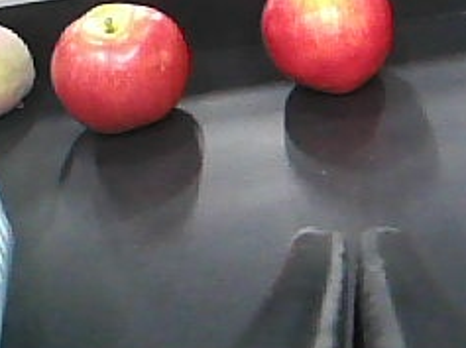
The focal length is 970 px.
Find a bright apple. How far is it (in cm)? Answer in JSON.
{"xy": [120, 69], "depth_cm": 69.1}
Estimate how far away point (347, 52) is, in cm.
70.7
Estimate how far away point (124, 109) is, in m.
0.700
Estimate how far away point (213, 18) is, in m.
0.830
